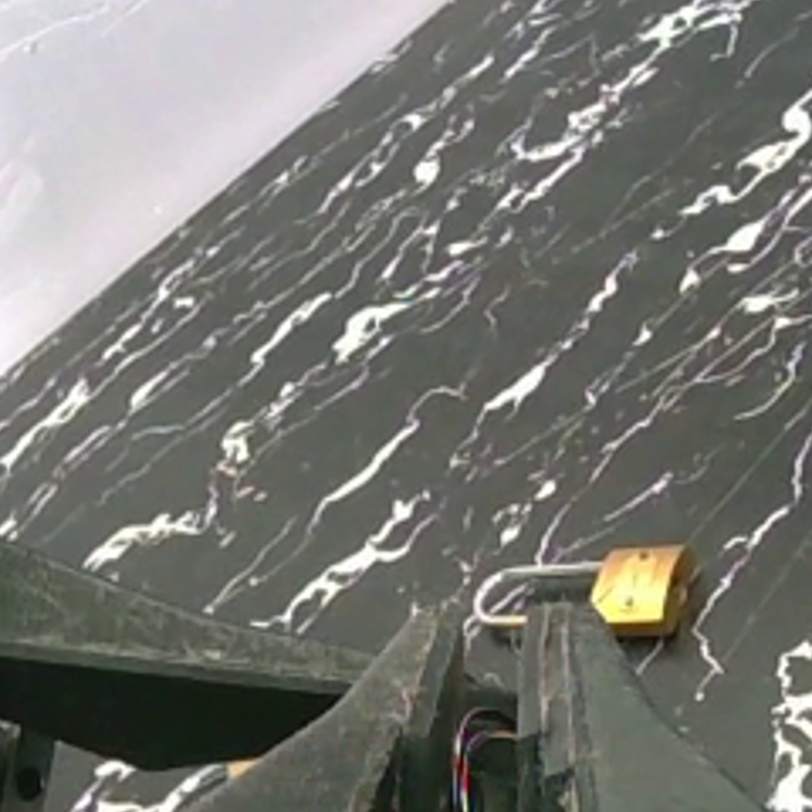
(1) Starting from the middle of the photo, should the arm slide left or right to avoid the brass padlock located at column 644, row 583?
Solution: Left.
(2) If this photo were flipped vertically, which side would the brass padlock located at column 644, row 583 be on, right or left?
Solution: Right.
